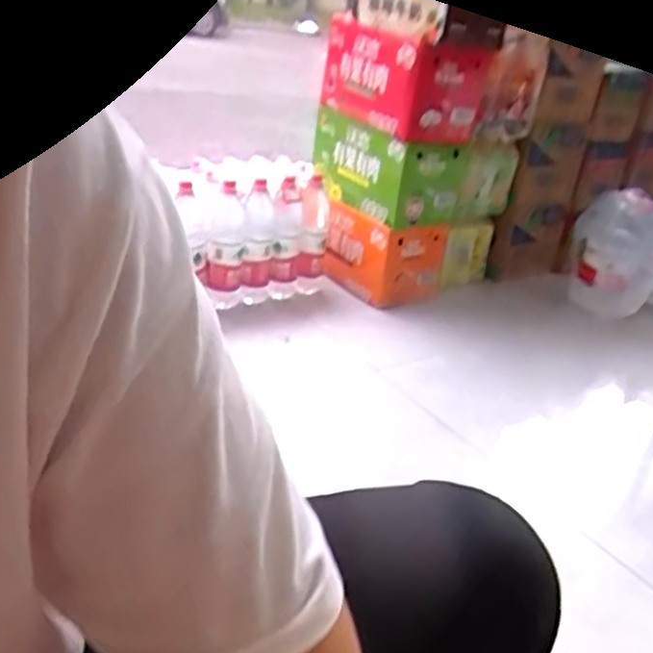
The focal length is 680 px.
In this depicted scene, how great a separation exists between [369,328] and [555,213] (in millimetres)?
602

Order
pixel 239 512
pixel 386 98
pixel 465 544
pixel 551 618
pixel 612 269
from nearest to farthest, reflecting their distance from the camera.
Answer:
pixel 239 512
pixel 551 618
pixel 465 544
pixel 386 98
pixel 612 269

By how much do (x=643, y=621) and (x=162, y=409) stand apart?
922 mm

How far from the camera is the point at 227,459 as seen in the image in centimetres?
26.5

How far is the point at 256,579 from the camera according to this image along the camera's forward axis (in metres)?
0.265

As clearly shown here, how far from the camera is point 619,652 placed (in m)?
0.896

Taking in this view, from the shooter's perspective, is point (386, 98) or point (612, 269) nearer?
point (386, 98)

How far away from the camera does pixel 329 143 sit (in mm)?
1702

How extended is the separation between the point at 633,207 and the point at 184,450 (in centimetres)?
156.3

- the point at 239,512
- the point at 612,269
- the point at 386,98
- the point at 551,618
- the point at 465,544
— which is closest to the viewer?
the point at 239,512

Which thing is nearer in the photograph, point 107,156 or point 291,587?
point 107,156

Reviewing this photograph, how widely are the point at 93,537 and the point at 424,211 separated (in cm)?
145.9

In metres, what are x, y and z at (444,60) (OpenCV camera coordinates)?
(0.245, -0.552, 1.407)

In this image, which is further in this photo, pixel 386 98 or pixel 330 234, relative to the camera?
pixel 330 234

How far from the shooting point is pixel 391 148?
4.958 feet

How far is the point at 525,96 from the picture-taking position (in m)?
1.541

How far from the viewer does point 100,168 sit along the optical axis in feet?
0.773

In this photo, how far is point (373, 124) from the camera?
154.1 centimetres

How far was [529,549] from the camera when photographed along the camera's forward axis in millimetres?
436

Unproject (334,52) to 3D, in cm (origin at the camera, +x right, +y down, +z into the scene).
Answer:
(1.8, -64.5, 159.8)

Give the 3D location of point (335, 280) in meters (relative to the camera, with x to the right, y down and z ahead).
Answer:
(0.022, -0.120, 1.755)

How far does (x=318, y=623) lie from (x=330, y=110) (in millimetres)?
1544

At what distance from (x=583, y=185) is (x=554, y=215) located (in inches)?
4.64
